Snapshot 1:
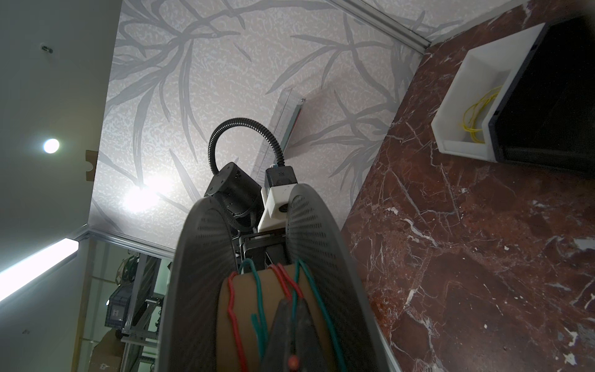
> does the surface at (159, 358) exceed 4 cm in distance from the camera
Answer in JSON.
{"answer": true}
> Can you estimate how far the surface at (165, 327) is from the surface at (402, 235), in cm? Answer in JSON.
{"answer_cm": 56.5}
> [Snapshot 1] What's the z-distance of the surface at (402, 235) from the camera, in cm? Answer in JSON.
{"answer_cm": 52.5}
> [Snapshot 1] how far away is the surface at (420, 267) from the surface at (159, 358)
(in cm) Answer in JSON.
{"answer_cm": 51.4}
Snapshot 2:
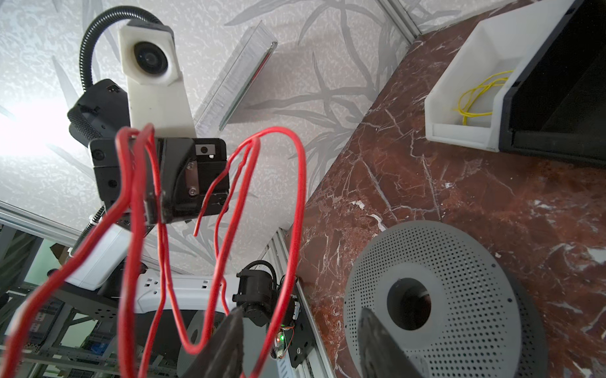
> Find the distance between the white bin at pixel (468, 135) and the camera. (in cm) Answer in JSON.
{"answer_cm": 33.7}
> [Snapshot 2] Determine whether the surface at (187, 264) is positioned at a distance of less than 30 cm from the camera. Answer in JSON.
{"answer": false}
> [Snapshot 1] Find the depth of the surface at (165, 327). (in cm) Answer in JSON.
{"answer_cm": 6.5}
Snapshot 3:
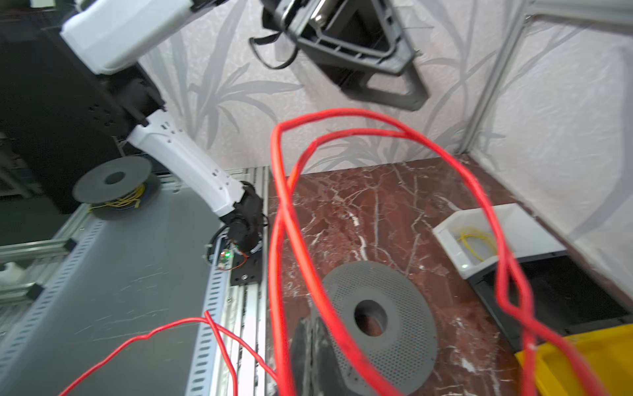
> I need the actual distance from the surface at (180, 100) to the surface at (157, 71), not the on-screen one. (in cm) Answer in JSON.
{"answer_cm": 7.8}
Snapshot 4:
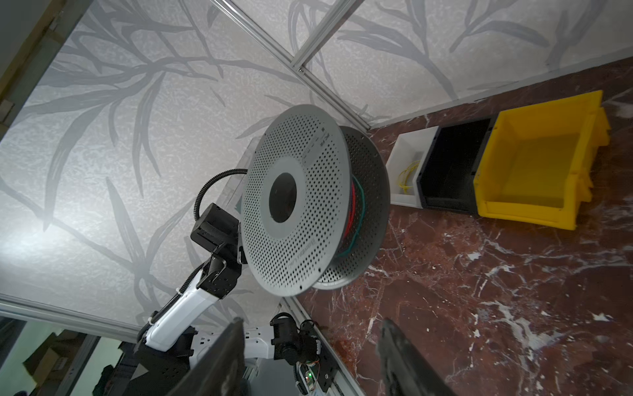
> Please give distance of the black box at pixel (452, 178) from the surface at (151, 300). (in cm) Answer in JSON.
{"answer_cm": 96.9}
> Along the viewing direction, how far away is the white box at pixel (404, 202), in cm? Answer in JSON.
{"answer_cm": 57.0}
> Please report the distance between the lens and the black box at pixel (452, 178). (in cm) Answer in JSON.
{"answer_cm": 52.4}
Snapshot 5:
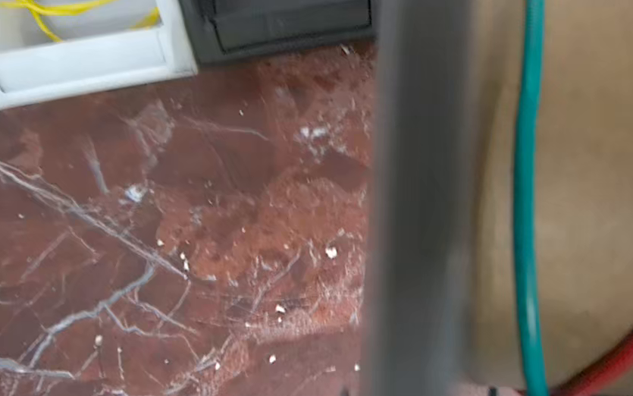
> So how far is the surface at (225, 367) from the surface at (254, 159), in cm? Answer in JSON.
{"answer_cm": 11.4}
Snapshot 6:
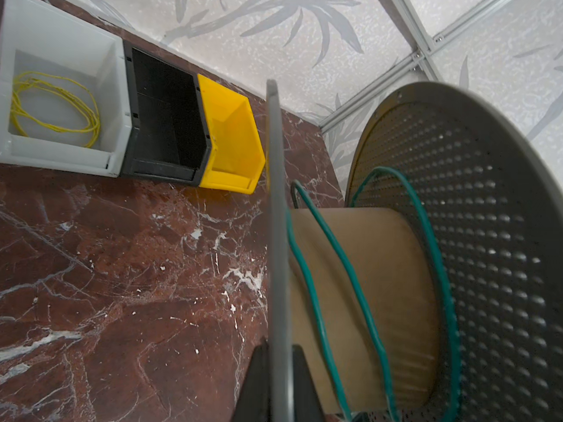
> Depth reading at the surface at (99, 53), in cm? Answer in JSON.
{"answer_cm": 39.8}
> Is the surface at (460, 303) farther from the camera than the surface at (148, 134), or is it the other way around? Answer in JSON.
{"answer": "surface at (148, 134)"}
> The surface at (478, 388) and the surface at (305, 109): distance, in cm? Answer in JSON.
{"answer_cm": 93.5}
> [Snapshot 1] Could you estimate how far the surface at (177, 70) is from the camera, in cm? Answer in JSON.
{"answer_cm": 69.9}
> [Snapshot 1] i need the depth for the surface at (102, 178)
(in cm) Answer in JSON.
{"answer_cm": 77.5}
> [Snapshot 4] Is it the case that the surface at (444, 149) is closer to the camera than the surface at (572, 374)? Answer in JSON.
{"answer": false}
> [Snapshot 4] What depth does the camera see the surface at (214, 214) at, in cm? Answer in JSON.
{"answer_cm": 39.9}
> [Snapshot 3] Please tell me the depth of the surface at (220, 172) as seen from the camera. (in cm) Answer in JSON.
{"answer_cm": 43.0}
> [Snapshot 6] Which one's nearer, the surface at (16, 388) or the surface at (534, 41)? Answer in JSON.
{"answer": "surface at (16, 388)"}
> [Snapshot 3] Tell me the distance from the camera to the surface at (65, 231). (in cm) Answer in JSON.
{"answer_cm": 61.9}
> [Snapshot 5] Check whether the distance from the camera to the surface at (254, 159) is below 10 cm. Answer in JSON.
{"answer": false}
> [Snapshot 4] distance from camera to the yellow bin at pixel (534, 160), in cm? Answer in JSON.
{"answer_cm": 40.3}
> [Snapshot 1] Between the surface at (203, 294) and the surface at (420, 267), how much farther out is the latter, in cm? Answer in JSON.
{"answer_cm": 36.0}
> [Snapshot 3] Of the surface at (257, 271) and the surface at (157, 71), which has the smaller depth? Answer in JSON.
{"answer": "surface at (257, 271)"}
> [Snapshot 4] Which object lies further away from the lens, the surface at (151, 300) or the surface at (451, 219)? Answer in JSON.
{"answer": "surface at (151, 300)"}
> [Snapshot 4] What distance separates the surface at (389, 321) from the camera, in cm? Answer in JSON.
{"answer_cm": 9.2}
